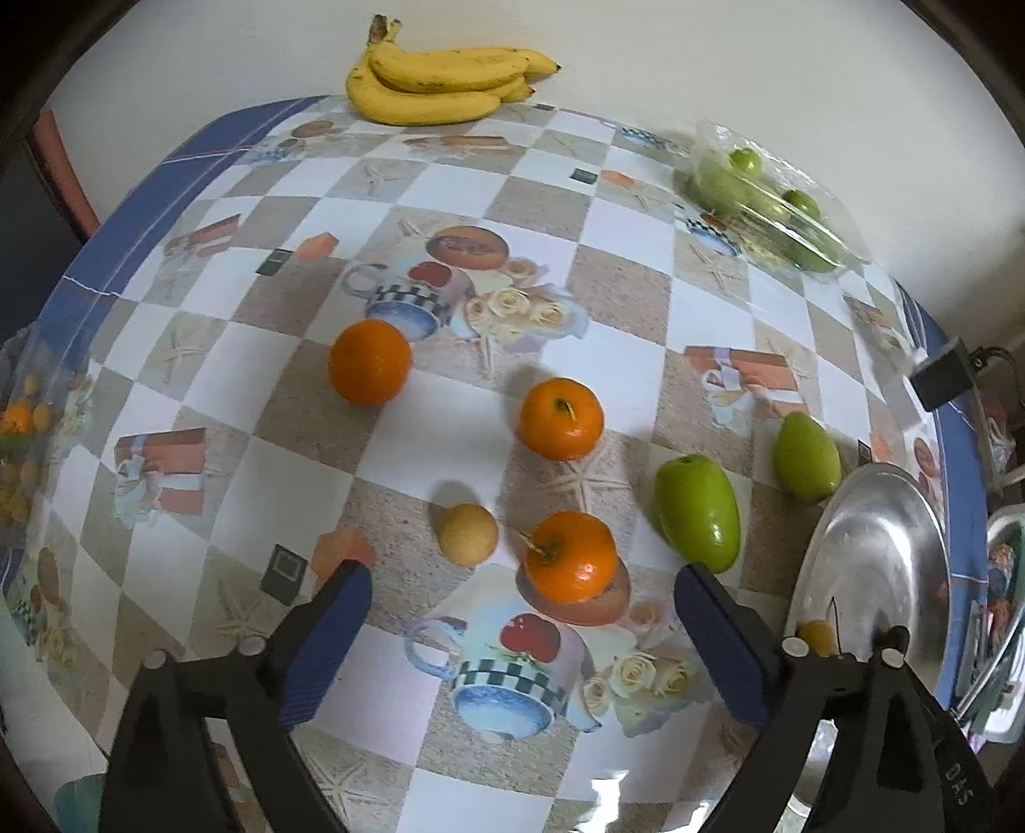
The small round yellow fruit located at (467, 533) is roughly 24 mm across.
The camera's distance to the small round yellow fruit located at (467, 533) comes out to 149 mm.
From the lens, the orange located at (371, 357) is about 156 mm away.
